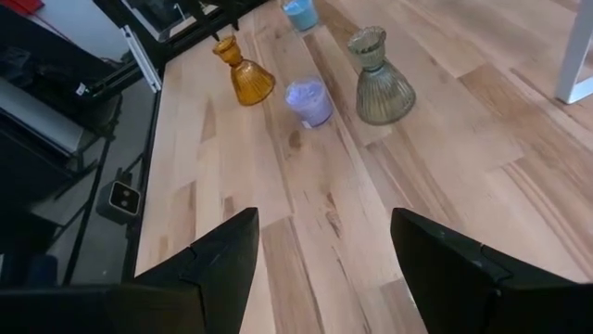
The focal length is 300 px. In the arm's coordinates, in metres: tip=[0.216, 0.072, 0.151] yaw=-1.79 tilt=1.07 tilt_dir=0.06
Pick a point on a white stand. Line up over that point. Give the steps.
White stand: pixel (573, 91)
Where the gripper would land: (415, 310)
Error right in the image ≈ 0.169 m
Error up in the image ≈ 0.156 m
Image right, in the arm's axes = (cos(yaw), sin(yaw)) = (cos(-1.79), sin(-1.79)) = (-0.217, -0.976)
Image up, in the arm's axes = (-sin(yaw), cos(yaw)) = (0.976, -0.217)
Move = error right × image right + error up × image up = 0.169 × (-0.217, -0.976) + 0.156 × (0.976, -0.217) = (0.116, -0.199) m
New position = tip + move = (0.216, 0.072) + (0.116, -0.199) = (0.332, -0.127) m
Distance to move = √(0.116² + (-0.199)²) = 0.230 m
Lined up before the move (within 0.02 m)? 0.230 ≥ 0.02, so no
